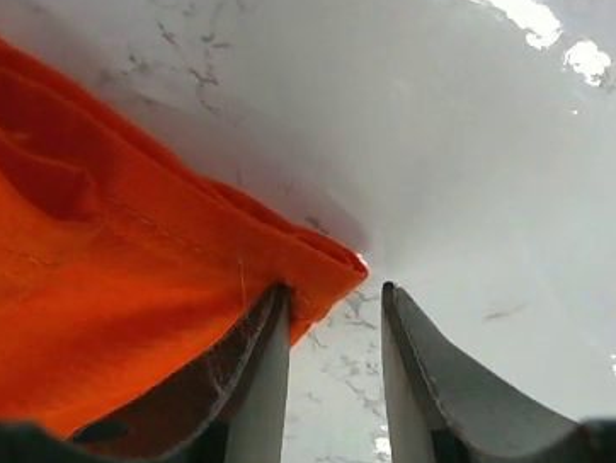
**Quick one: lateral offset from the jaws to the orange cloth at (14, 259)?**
Left by 2.4in.

